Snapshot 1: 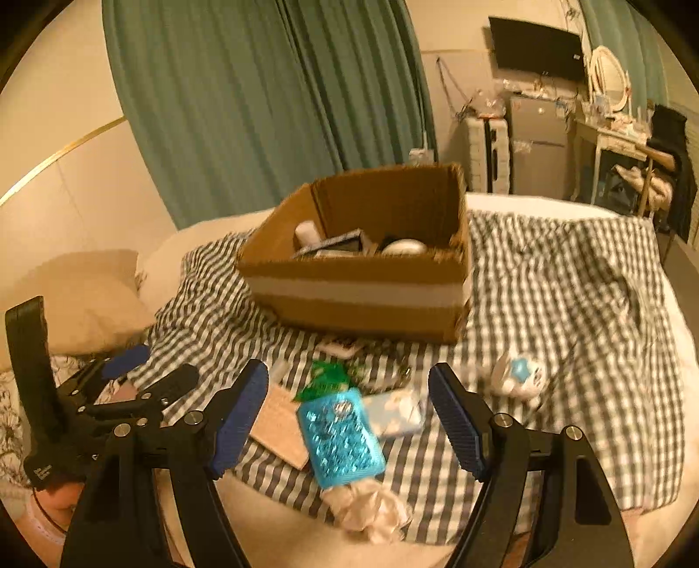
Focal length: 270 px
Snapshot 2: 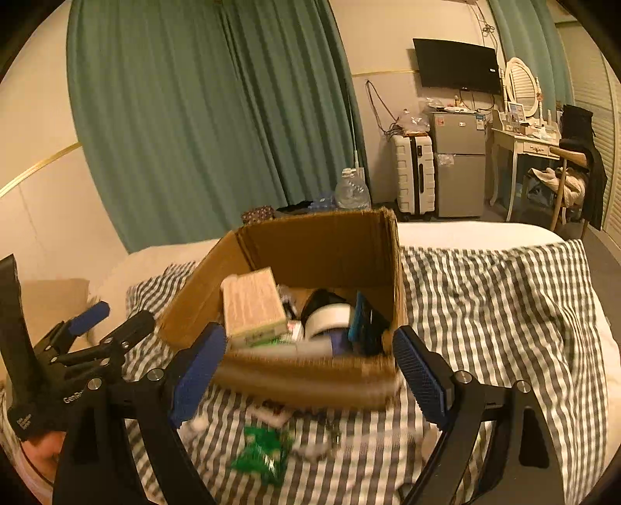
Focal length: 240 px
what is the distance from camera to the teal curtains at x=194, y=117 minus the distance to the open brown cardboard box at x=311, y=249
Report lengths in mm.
797 mm
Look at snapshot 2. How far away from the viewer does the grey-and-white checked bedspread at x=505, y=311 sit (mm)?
267 mm
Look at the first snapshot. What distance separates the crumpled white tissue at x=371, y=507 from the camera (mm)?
171 mm
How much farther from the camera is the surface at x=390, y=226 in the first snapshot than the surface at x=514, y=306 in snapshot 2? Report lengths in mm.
208 mm
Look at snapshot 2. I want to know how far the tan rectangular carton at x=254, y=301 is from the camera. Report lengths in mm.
290 mm
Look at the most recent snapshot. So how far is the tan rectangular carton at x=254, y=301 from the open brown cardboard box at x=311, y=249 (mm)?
138 mm
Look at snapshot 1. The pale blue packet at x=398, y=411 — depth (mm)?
262 mm
